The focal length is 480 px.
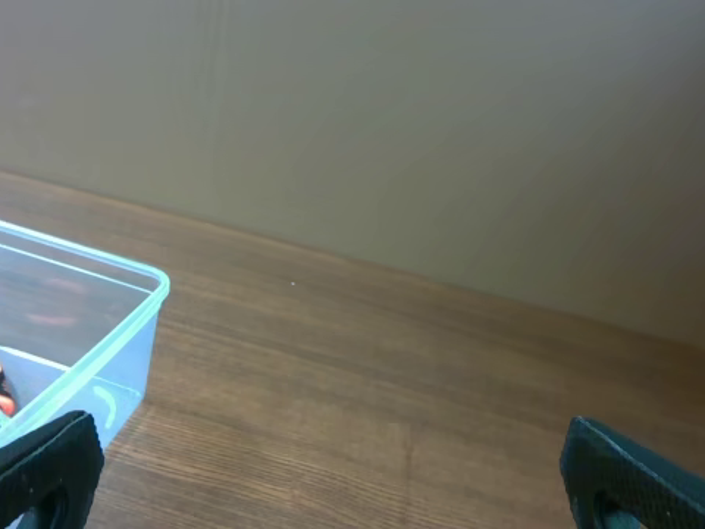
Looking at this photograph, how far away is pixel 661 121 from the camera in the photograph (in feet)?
1.815

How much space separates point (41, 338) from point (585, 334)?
0.592 m

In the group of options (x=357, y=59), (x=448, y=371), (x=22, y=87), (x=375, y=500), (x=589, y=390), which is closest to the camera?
(x=375, y=500)

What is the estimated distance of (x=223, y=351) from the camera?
40.3 cm

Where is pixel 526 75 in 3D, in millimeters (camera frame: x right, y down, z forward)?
(195, -212, 541)

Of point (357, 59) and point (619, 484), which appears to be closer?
point (619, 484)

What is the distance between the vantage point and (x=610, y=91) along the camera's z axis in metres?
0.543

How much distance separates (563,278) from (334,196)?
322mm

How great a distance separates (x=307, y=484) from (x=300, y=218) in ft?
1.258

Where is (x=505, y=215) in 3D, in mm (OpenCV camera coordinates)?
(193, -62, 611)

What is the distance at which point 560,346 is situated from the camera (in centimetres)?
57.3

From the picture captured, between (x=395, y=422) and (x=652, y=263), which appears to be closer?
(x=395, y=422)

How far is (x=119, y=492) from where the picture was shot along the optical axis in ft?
0.877

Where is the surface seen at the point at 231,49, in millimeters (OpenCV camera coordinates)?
(-142, -251, 547)

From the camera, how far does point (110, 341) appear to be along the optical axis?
0.774ft

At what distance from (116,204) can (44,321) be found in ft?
1.049

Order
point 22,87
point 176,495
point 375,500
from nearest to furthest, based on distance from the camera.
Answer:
1. point 176,495
2. point 375,500
3. point 22,87

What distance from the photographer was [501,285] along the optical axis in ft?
2.142

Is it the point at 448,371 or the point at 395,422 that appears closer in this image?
the point at 395,422

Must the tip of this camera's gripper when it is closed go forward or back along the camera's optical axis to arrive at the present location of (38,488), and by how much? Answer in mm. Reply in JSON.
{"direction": "back", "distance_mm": 21}

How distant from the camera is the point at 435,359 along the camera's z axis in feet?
1.567

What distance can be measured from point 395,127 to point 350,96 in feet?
0.214

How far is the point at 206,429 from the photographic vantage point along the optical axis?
0.325 metres

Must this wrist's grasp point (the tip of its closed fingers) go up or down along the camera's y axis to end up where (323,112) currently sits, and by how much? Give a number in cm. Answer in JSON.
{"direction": "up", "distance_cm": 21.7}

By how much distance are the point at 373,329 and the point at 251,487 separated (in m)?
0.231

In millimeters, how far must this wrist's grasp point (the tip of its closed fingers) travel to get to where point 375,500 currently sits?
248

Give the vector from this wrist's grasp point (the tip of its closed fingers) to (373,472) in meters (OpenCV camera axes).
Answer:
(0.019, 0.109, 0.236)
